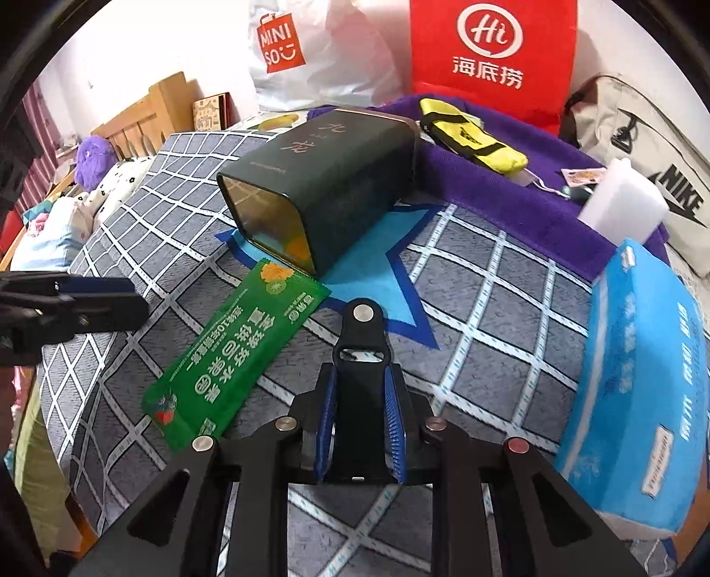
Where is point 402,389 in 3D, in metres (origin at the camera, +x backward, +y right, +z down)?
(-0.099, 0.016, 0.033)

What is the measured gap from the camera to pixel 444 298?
148 millimetres

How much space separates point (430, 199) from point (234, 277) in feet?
0.504

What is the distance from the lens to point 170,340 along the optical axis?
13.8cm

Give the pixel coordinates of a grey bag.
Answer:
[657,146]

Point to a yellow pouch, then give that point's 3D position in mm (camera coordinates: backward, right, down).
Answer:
(474, 138), at (-205, 106, -152)

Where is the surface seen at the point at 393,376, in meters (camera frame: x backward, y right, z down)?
(-0.108, 0.014, 0.031)

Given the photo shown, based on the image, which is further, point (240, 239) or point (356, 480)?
point (240, 239)

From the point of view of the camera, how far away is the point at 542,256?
0.539 ft

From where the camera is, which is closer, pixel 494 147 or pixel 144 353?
pixel 144 353

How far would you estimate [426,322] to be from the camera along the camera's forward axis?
5.54 inches

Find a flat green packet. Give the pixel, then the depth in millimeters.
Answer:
(235,354), 131 millimeters

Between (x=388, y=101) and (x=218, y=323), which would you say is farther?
(x=388, y=101)

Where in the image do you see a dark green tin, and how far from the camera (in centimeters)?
(328, 186), 12.4 centimeters

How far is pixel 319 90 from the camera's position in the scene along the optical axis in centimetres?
30.5

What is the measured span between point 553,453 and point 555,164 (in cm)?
31.9

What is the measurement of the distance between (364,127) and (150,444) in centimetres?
23.2

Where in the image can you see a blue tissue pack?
(639,391)

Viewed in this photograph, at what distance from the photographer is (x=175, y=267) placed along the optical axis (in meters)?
0.170

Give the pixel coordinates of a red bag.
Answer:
(493, 58)

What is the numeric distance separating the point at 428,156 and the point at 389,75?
0.875ft

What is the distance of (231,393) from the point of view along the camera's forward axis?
0.389 ft

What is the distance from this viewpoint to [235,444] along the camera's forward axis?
71 millimetres
